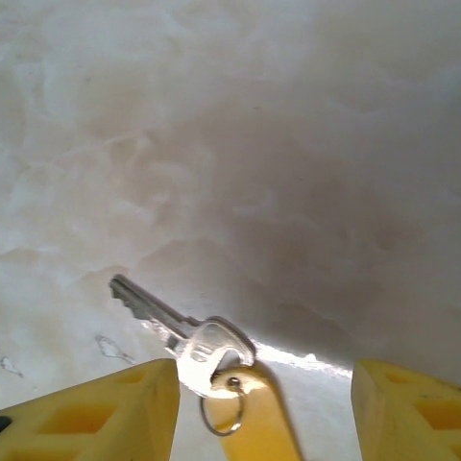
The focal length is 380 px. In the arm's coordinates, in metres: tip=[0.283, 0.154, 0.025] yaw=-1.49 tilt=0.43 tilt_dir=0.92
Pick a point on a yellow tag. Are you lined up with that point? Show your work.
Yellow tag: pixel (264, 437)
Where the gripper would land: (284, 347)
Offset right in the picture ≈ -0.004 m
Offset up in the picture ≈ -0.028 m
Picture right, in the arm's axes = (cos(yaw), sin(yaw)) = (cos(-1.49), sin(-1.49)) = (0.081, -0.997)
Picture up, in the arm's axes = (-sin(yaw), cos(yaw)) = (0.997, 0.081)
Move = offset right × picture right + offset up × picture up = -0.004 × (0.081, -0.997) + (-0.028) × (0.997, 0.081) = (-0.028, 0.002) m
Goal = tip + move = (0.283, 0.154) + (-0.028, 0.002) = (0.255, 0.156) m
Length of the move = √((-0.028)² + 0.002²) = 0.028 m
Lined up (within 0.02 m)? 0.028 ≥ 0.02, so no
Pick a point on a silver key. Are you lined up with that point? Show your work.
Silver key: pixel (198, 345)
Where the gripper would land: (284, 347)
Offset right in the picture ≈ -0.027 m
Offset up in the picture ≈ -0.003 m
Picture right, in the arm's axes = (cos(yaw), sin(yaw)) = (cos(-1.49), sin(-1.49)) = (0.081, -0.997)
Picture up, in the arm's axes = (-sin(yaw), cos(yaw)) = (0.997, 0.081)
Move = offset right × picture right + offset up × picture up = -0.027 × (0.081, -0.997) + (-0.003) × (0.997, 0.081) = (-0.005, 0.027) m
Goal = tip + move = (0.283, 0.154) + (-0.005, 0.027) = (0.278, 0.181) m
Length of the move = √((-0.005)² + 0.027²) = 0.027 m
Lined up (within 0.02 m)? 0.027 ≥ 0.02, so no
